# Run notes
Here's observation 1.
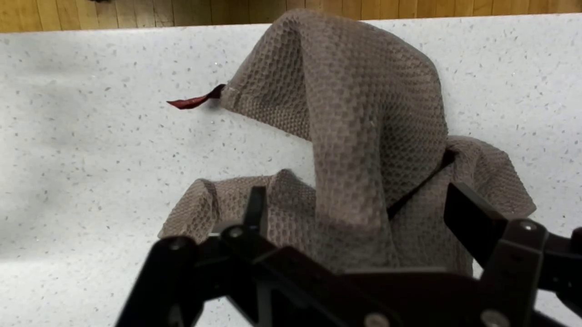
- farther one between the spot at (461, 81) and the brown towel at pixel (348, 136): spot at (461, 81)
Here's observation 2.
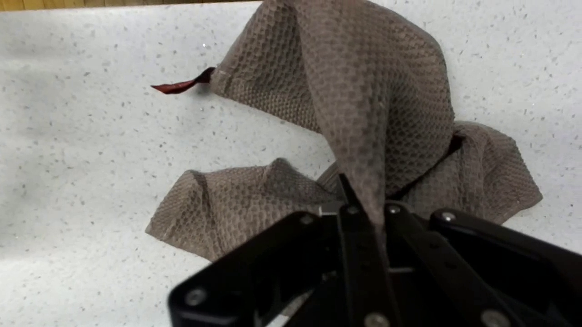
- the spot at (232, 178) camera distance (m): 0.233
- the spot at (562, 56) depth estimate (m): 0.230
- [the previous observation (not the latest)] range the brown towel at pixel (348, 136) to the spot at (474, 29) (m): 0.158
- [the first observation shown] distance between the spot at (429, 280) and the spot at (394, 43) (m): 0.174
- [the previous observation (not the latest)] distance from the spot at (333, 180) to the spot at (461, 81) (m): 0.155
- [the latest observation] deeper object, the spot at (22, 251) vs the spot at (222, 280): spot at (22, 251)
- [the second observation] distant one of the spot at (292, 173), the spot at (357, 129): spot at (292, 173)
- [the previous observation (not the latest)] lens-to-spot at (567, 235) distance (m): 0.276
